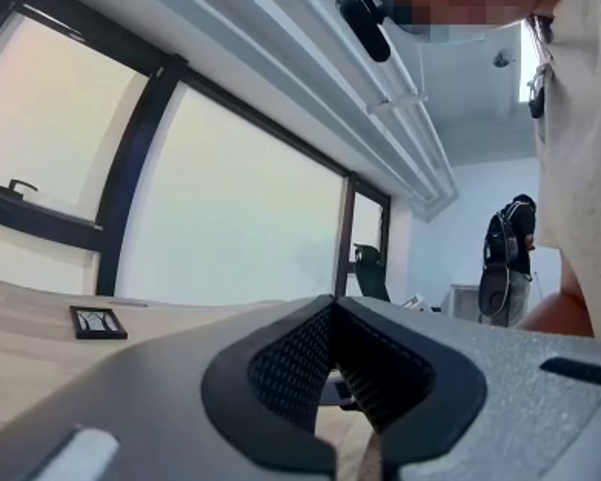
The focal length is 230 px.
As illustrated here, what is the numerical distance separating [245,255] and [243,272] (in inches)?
4.07

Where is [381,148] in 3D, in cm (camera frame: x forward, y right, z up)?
(194.2, 75.3, 84.2)

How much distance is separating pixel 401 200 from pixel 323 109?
69.65 inches

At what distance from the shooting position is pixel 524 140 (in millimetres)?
2234

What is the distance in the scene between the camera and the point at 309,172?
179.8 cm

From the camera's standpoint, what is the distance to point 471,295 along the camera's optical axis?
2622 mm

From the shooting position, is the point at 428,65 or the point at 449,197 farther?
the point at 449,197

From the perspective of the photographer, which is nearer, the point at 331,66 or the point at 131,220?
the point at 131,220

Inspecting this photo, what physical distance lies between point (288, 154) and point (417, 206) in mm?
2223

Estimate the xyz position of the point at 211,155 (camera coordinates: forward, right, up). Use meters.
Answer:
(1.218, -0.509, 0.449)

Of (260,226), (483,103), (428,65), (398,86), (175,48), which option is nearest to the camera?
(175,48)

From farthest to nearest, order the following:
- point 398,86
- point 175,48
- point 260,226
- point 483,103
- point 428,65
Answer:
point 483,103
point 428,65
point 260,226
point 398,86
point 175,48

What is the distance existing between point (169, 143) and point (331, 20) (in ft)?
3.28

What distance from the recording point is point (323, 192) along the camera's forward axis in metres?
1.94

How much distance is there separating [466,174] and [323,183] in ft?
8.30

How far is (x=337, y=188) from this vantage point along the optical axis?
81.84 inches

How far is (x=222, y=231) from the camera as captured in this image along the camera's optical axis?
1330 millimetres

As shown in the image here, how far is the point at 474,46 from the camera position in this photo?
4.938 ft

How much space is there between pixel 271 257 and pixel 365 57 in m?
1.38

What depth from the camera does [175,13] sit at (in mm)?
607

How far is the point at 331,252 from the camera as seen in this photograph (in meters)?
2.08

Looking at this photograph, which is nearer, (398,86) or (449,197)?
(398,86)

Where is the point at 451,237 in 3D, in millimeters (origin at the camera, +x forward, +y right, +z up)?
(2965, 2149, -46)
